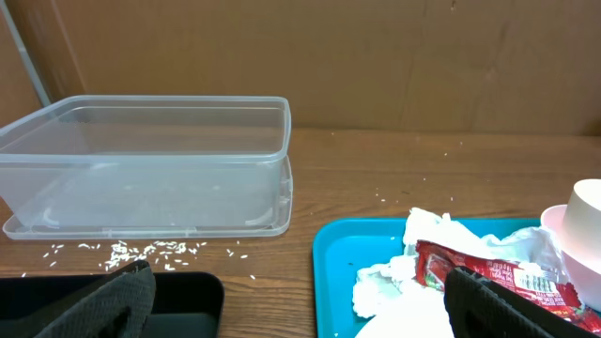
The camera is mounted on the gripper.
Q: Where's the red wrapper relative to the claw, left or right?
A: right
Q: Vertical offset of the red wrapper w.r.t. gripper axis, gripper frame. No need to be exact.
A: 14 cm down
